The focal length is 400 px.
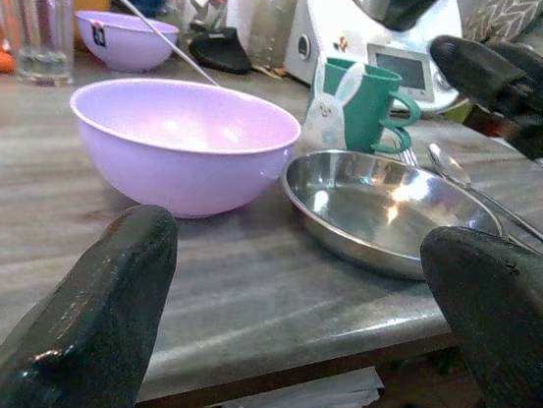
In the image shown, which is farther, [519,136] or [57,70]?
[57,70]

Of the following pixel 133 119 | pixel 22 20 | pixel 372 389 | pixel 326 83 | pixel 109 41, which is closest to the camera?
pixel 133 119

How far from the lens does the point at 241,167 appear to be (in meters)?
0.22

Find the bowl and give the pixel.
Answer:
(188, 142)

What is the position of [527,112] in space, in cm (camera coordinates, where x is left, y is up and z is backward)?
(-15.1, 5.4, -23.3)

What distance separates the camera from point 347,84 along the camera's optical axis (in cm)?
34.6

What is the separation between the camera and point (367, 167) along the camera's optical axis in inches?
13.49

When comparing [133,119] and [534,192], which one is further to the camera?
[534,192]

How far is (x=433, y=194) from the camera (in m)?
0.33

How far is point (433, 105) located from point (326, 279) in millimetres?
533

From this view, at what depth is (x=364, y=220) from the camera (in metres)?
0.30

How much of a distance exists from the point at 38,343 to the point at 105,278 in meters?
0.01

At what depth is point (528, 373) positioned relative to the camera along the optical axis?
66mm

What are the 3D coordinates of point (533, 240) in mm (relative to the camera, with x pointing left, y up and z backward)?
(-226, -31, -339)

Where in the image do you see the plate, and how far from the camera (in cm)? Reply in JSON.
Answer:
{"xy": [393, 205], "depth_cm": 32.3}

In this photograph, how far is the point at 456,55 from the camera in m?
0.25

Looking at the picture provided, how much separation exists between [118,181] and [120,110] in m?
0.08

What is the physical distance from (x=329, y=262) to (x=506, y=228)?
196mm

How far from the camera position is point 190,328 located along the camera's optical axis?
190mm
